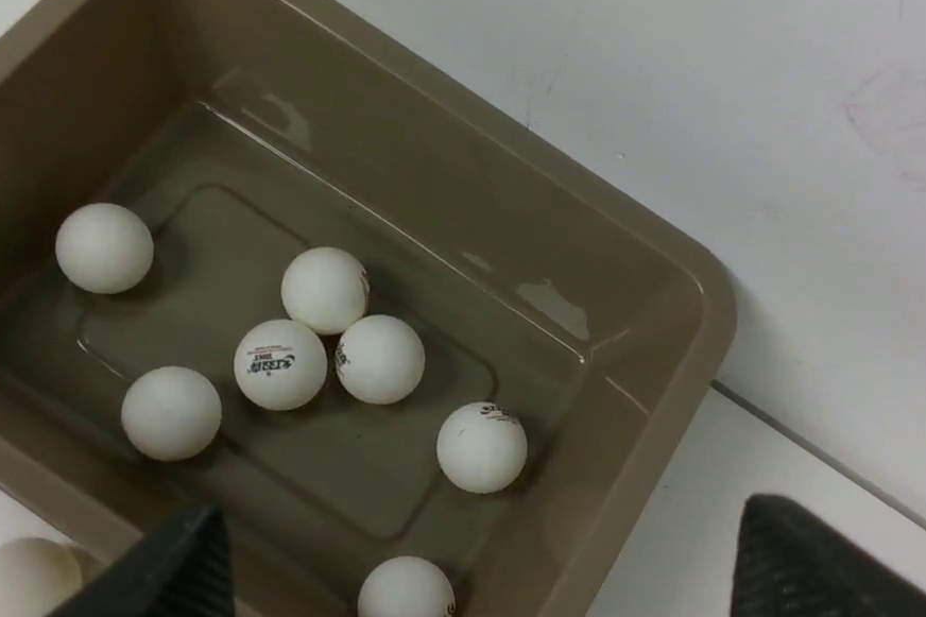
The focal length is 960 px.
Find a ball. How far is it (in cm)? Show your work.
Pixel: (377, 359)
Opposite edges: (379, 314), (379, 404)
Apparent size = 404 - 314 = 90 px
Physical size ≈ 3.7 cm
Distance = focal length * physical size / apparent size = 960 * 3.7 / 90 = 39.5 cm
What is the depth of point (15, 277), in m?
0.410
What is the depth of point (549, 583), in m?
0.324
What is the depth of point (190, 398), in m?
0.380
